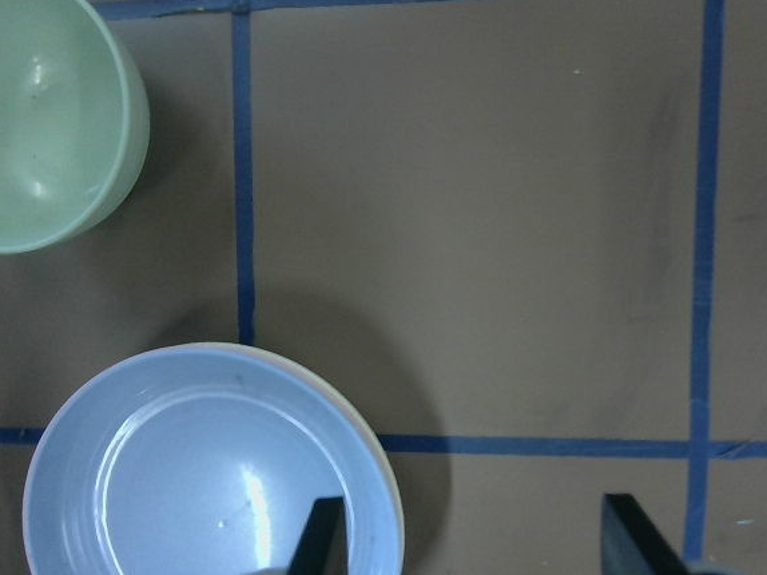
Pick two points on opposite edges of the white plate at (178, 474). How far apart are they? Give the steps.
True size ≈ 19.2 cm
Edges: (27, 482), (394, 482)
Apparent size = 394 - 27 = 367 px
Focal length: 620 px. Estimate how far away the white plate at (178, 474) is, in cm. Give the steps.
Distance = focal length · true size / apparent size = 620 · 19.2 / 367 = 32.4 cm
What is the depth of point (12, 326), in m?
0.36
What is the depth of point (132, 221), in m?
0.34
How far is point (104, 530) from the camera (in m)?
0.36
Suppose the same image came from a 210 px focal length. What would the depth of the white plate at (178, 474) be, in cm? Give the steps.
Distance = focal length · true size / apparent size = 210 · 19.2 / 367 = 11.0 cm
